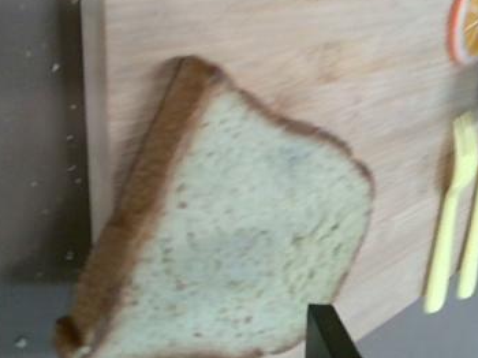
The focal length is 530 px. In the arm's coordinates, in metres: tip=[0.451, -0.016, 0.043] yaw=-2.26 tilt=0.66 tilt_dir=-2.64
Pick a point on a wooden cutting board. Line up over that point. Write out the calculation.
Wooden cutting board: at (324, 26)
Where the gripper would land: (124, 285)
Offset right in the picture: about 0.109 m
Offset up in the picture: about 0.074 m
Picture right, in the arm's axes = (cos(yaw), sin(yaw)) = (cos(-2.26), sin(-2.26)) = (-0.636, -0.772)
Picture up, in the arm's axes = (-sin(yaw), cos(yaw)) = (0.772, -0.636)
Move = offset right * picture right + offset up * picture up = 0.109 * (-0.636, -0.772) + 0.074 * (0.772, -0.636) = (-0.012, -0.131) m
Goal = tip + move = (0.451, -0.016) + (-0.012, -0.131) = (0.439, -0.147) m
Distance to move = sqrt((-0.012)^2 + (-0.131)^2) = 0.132 m
Lined up before the move (within 0.02 m)? 0.132 >= 0.02, so no
